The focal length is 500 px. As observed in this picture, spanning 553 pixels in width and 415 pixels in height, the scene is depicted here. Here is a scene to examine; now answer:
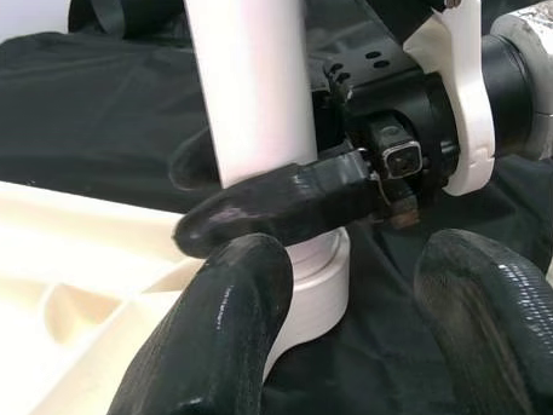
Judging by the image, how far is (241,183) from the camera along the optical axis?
152mm

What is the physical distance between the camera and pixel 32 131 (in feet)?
1.098

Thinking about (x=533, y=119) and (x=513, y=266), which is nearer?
(x=513, y=266)

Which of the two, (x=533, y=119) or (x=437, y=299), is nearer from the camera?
(x=437, y=299)

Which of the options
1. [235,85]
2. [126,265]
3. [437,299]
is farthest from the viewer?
[126,265]

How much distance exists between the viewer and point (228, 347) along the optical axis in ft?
0.207

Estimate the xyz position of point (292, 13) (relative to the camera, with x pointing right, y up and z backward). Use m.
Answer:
(0.005, 0.054, -0.140)

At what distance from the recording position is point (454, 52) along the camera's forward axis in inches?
5.70

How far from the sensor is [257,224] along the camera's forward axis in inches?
5.78

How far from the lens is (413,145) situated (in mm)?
144

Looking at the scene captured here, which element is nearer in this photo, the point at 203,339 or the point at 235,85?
the point at 203,339

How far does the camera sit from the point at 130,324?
0.569 feet

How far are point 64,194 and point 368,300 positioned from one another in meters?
0.163

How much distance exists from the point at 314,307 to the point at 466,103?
0.086 metres

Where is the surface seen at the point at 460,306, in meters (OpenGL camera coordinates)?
(0.029, -0.016, -0.076)

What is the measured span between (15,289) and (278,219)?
0.121 metres

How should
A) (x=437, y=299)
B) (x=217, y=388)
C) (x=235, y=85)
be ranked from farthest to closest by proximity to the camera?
(x=235, y=85)
(x=437, y=299)
(x=217, y=388)

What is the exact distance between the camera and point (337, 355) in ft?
0.559

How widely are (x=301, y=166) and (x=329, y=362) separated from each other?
6.9cm

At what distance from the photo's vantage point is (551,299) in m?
0.064

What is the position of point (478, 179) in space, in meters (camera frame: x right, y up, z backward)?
(0.069, 0.010, -0.165)

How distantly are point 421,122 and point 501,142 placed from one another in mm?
40

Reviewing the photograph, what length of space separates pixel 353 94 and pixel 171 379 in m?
0.117
